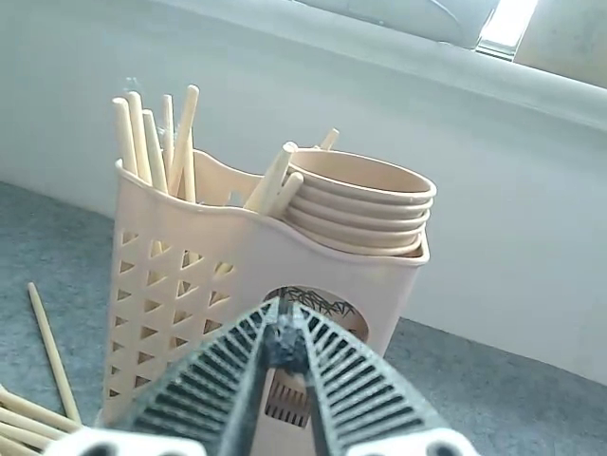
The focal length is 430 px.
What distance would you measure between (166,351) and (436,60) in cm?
33.0

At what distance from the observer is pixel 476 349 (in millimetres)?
450

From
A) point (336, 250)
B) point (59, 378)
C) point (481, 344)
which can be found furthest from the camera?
point (481, 344)

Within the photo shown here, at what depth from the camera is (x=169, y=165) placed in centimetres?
23.2

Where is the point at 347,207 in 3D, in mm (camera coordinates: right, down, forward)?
(13, -8, 170)

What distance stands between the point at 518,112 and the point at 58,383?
0.421 metres

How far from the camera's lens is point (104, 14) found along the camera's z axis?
46.5 cm

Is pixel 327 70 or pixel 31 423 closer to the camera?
pixel 31 423

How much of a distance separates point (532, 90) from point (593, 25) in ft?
0.286

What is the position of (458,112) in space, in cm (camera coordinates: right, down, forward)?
(13.8, -11.0, 40.9)

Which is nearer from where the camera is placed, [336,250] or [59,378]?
[336,250]

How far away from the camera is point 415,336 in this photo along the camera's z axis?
44.2 cm

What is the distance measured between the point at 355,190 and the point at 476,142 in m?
0.291

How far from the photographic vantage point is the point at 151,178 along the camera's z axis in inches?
8.09

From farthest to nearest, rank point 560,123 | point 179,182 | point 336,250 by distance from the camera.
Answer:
point 560,123 > point 179,182 > point 336,250

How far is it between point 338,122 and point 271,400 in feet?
0.990

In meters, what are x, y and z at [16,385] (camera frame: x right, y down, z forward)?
(-0.180, 0.095, 0.258)

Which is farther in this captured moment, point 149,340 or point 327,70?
point 327,70

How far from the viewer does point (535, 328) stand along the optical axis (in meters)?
0.450

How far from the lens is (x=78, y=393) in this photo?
26.5 centimetres

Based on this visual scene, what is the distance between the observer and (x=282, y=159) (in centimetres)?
16.4

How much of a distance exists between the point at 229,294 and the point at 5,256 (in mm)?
297

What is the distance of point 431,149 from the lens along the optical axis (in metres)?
0.425
